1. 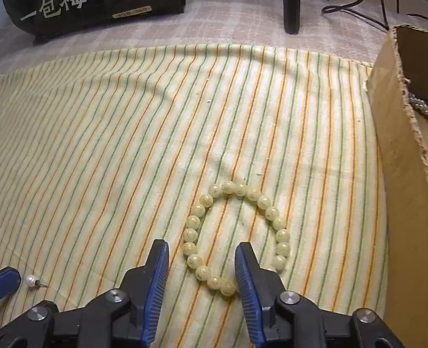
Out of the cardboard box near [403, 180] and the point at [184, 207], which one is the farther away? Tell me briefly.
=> The point at [184, 207].
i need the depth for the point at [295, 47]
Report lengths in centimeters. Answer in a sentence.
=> That's 20.8 cm.
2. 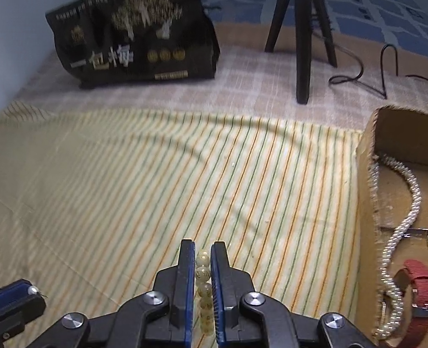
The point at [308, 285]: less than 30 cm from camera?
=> Yes.
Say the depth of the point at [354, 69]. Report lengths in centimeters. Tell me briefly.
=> Maybe 32.8 cm.
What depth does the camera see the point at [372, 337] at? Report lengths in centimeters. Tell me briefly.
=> 10.0 cm or so.
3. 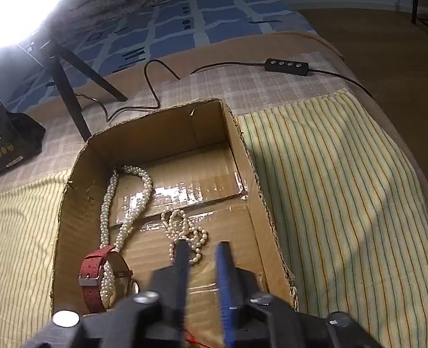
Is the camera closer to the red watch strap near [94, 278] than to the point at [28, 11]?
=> Yes.
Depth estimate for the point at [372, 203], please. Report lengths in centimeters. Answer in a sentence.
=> It's roughly 21.8 cm from the lens.
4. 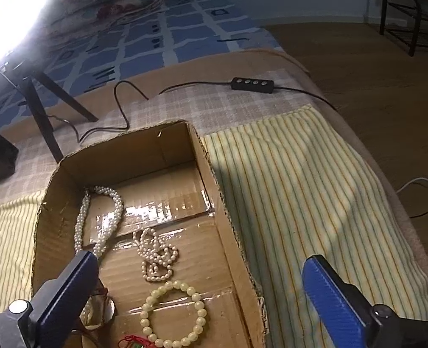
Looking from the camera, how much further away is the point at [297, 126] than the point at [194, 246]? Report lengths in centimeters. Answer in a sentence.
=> That's about 8.1 cm.
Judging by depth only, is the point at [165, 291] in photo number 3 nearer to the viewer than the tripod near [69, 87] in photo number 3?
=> Yes.
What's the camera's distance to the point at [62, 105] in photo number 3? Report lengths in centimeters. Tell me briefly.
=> Roughly 48.6 cm from the viewpoint.
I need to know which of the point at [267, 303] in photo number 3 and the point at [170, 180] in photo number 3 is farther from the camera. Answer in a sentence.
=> It would be the point at [170, 180] in photo number 3.
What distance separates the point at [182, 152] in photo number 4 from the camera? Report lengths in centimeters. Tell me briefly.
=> Around 29.8 cm.
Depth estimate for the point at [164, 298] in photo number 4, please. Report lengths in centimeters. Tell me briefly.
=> Depth: 21.2 cm.
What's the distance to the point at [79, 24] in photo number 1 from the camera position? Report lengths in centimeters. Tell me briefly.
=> Close to 25.4 cm.
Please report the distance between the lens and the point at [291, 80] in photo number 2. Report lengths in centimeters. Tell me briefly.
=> Close to 32.2 cm.
